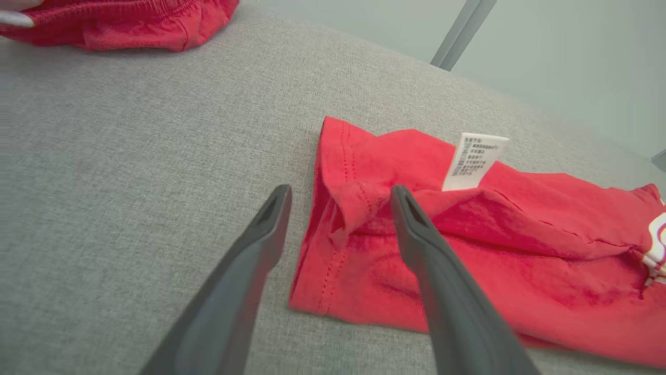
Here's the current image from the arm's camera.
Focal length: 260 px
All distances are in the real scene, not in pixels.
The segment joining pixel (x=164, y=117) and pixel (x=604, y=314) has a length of 314 millimeters.
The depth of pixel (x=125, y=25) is 176 millimeters.
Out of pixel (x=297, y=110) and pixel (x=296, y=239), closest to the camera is pixel (x=296, y=239).
